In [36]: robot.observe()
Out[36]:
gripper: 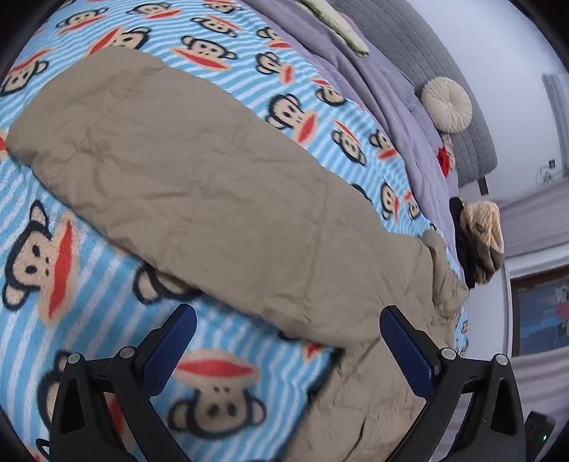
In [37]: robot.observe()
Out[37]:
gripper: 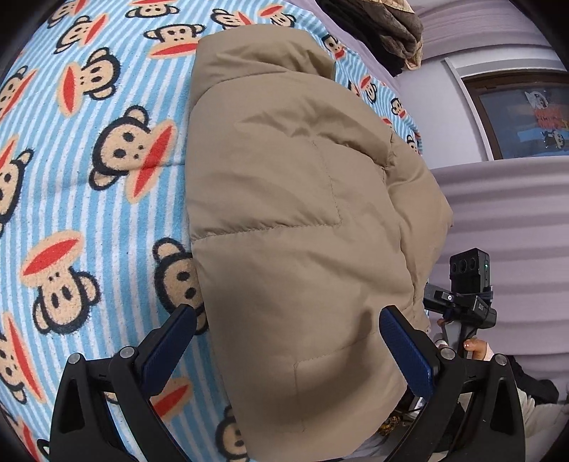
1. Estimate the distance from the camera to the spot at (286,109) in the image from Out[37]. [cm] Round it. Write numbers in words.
eleven centimetres
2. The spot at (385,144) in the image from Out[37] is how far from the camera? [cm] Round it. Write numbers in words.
fifteen centimetres
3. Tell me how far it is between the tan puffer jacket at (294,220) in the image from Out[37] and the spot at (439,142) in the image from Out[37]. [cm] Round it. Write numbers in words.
one hundred twenty-three centimetres
